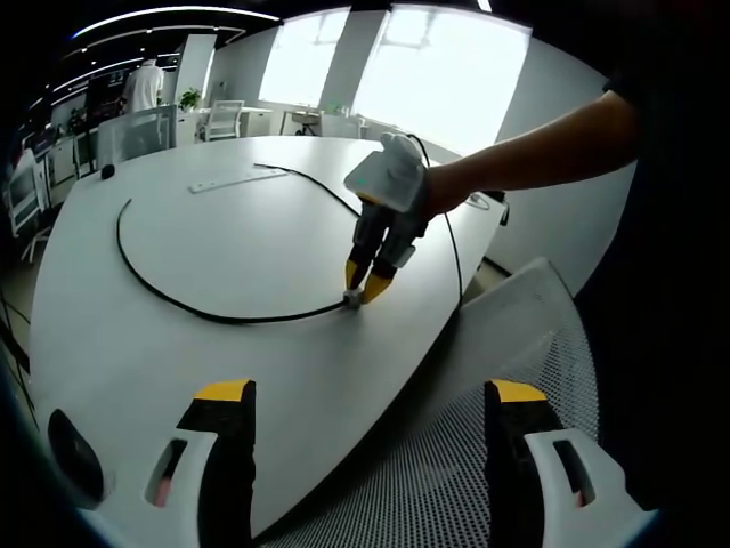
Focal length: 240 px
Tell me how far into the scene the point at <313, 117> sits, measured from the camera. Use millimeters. Approximately 2633 millimeters
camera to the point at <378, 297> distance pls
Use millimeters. Approximately 347 millimeters
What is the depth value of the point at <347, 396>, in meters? Approximately 0.220 meters
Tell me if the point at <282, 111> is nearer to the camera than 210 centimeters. No
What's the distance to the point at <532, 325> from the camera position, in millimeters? Approximately 225 millimeters
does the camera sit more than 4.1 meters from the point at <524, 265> No
